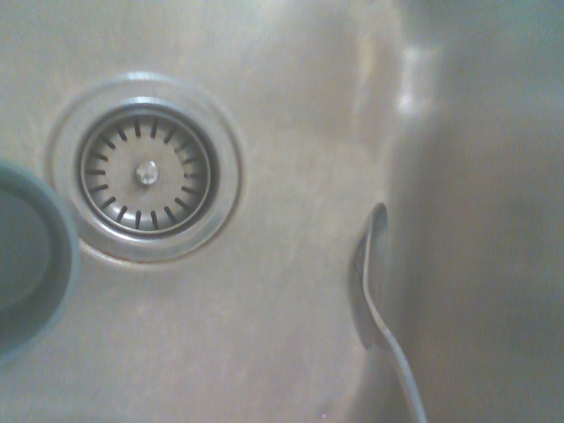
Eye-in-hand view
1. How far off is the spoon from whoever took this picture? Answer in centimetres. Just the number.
36.3
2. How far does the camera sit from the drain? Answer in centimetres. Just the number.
33.7
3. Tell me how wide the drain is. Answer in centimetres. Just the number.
11.0
